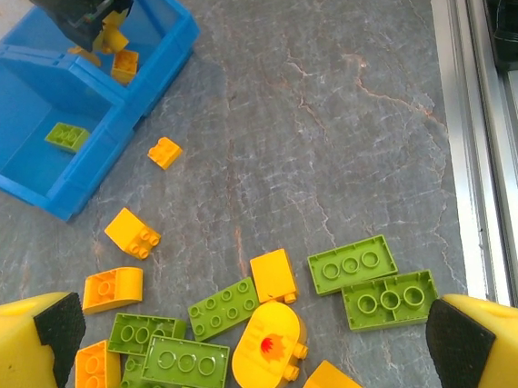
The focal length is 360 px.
> From the point of view of a person staring straight into this camera, is the lime green brick at column 66, row 136 toward their left or right? Format: JSON
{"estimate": "right"}
> Someone ordered these by distance from the lens, farthest first: the lime green brick at column 66, row 136, then the bigger green brick at column 214, row 315. Is that wrong or correct? Format: JSON
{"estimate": "correct"}
> If one arm comes in from the left edge of the photo and another from the right, which arm is nearer to the lime green brick at column 66, row 136, left or right? Format: JSON
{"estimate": "left"}
